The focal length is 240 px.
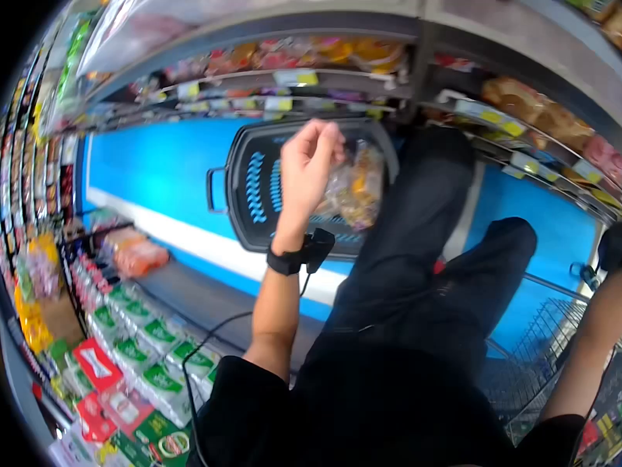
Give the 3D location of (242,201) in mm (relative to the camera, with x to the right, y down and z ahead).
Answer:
(-218, -101, 729)

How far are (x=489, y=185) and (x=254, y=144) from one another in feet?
2.74

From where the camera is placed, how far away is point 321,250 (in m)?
0.35

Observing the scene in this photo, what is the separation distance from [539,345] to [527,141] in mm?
487

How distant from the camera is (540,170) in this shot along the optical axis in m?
0.39

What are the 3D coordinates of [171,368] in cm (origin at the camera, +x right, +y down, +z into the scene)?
(-54.8, 49.0, 68.4)

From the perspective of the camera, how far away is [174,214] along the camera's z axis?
171.5 cm

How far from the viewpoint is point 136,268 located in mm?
1137

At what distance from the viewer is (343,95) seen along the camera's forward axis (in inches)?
20.86

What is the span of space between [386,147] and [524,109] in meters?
0.34

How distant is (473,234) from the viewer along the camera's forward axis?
777mm

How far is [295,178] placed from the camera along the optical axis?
0.887 feet

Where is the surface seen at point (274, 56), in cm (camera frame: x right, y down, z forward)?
(-8.4, -33.9, 36.7)

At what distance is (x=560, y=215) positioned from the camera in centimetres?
53.6

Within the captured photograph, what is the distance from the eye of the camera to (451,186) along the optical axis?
361 mm
